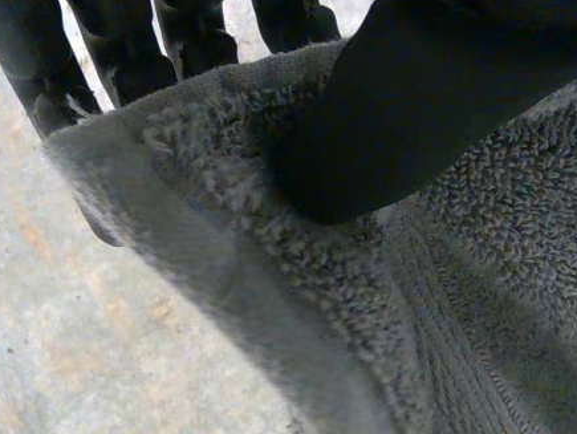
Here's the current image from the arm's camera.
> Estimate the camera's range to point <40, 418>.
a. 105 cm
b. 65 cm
b
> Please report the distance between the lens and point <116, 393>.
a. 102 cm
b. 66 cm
b
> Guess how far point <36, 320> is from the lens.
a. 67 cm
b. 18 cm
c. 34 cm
a
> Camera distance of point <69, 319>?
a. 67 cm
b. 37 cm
a
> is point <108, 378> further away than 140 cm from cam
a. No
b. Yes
a
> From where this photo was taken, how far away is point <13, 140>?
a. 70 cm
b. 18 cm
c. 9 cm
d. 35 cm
a
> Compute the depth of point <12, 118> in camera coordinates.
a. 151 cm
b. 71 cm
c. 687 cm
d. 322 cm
b
